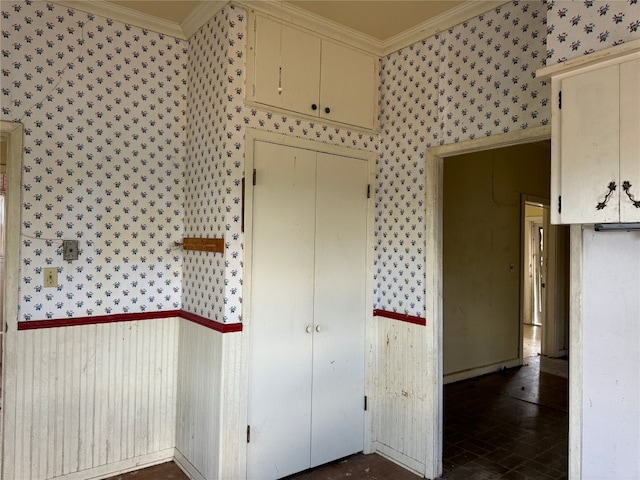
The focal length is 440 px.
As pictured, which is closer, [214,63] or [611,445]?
[611,445]

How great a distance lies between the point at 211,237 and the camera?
2.55m

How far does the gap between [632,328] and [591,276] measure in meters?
0.23

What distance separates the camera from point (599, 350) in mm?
1727

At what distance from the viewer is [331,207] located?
2857mm

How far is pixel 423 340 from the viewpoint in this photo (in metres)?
2.76

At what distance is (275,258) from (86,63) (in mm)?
1600

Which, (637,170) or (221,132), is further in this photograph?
(221,132)

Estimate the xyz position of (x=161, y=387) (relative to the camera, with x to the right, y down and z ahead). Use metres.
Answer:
(-1.03, 0.96, 2.85)

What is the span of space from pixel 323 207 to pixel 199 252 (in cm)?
82

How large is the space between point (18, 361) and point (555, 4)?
3126mm

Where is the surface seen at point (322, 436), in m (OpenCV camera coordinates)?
(0.02, 1.26, 2.82)

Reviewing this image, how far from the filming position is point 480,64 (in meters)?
2.50

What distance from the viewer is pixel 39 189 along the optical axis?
2.44m

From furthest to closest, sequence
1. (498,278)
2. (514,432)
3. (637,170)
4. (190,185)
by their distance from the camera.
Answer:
(498,278)
(514,432)
(190,185)
(637,170)

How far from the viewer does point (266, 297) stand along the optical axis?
257 cm

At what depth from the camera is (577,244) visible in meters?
1.78

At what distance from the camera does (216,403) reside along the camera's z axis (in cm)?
244

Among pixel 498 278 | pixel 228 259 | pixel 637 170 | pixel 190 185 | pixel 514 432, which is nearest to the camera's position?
pixel 637 170

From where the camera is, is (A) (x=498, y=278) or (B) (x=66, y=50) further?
(A) (x=498, y=278)

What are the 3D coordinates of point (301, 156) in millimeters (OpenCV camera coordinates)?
(-115, -517, 2715)

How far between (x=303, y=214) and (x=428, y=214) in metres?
0.78

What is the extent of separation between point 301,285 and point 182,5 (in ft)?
5.95
